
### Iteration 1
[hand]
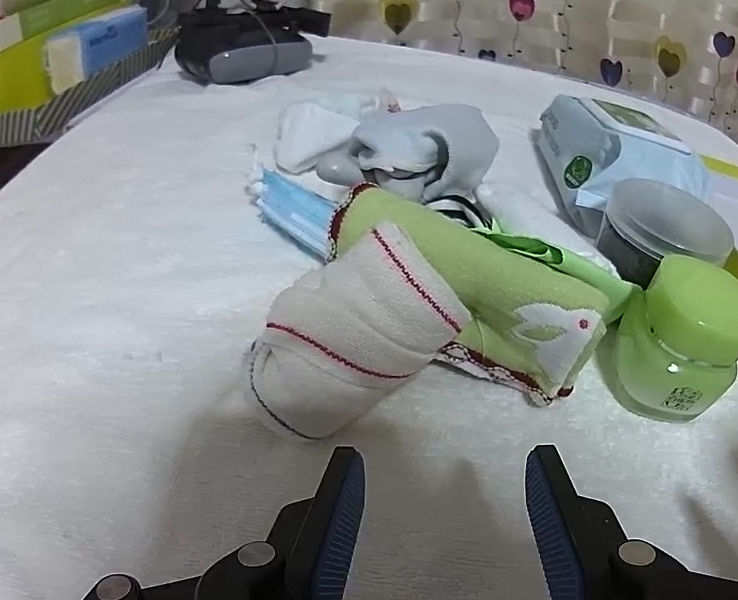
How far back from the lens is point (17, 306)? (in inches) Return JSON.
{"answer_in": 8.7}
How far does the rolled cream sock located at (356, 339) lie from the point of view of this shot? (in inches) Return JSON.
{"answer_in": 5.8}
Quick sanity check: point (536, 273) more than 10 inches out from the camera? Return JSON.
{"answer": false}

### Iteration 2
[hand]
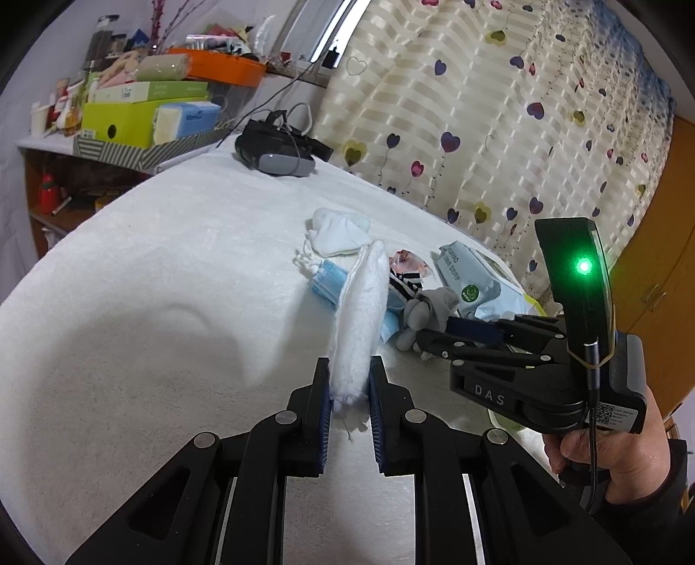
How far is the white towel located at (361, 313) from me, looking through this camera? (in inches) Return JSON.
{"answer_in": 4.9}
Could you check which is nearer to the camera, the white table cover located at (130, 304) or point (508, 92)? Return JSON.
{"answer": "white table cover located at (130, 304)"}
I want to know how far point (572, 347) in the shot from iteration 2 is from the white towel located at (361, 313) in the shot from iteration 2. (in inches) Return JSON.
{"answer_in": 4.3}
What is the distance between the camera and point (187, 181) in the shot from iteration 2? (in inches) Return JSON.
{"answer_in": 11.2}

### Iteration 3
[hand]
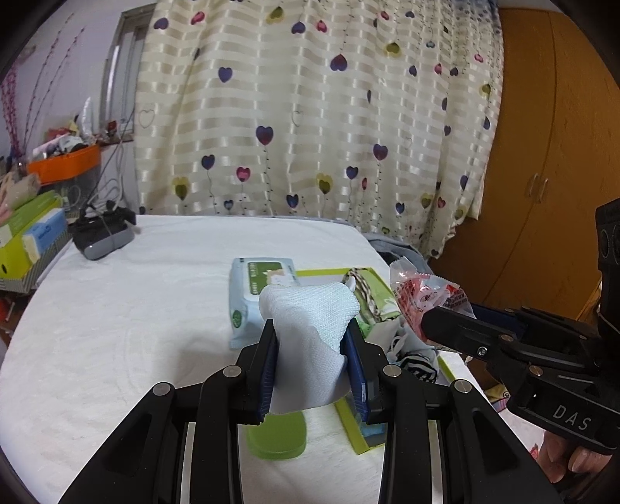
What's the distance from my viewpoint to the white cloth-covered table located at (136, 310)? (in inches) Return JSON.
{"answer_in": 11.1}
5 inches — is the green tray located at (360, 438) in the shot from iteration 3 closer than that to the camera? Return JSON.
{"answer": false}
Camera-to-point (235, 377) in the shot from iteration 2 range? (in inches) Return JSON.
{"answer_in": 5.8}
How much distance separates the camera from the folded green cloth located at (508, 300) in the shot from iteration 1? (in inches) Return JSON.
{"answer_in": 6.7}
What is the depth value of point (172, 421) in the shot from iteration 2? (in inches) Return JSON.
{"answer_in": 4.3}
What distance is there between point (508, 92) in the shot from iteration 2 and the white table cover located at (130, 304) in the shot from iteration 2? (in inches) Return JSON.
{"answer_in": 35.7}
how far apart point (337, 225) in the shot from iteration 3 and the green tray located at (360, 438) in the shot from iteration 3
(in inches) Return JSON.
{"answer_in": 21.0}
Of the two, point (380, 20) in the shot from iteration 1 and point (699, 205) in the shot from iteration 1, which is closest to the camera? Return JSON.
{"answer": "point (699, 205) in the shot from iteration 1"}
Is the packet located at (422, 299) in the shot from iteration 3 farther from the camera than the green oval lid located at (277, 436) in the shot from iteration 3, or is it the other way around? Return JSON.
{"answer": "green oval lid"}
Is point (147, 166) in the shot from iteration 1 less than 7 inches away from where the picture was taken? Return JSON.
{"answer": false}
